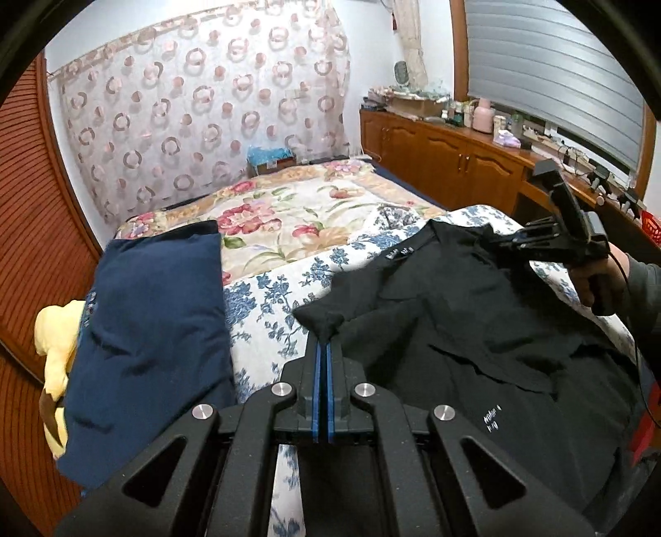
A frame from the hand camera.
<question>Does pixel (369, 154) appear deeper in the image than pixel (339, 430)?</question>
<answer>Yes</answer>
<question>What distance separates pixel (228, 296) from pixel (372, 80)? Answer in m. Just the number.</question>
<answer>2.06</answer>
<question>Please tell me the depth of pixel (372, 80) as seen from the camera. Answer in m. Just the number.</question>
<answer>1.52</answer>
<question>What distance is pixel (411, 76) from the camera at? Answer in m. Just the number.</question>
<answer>1.32</answer>
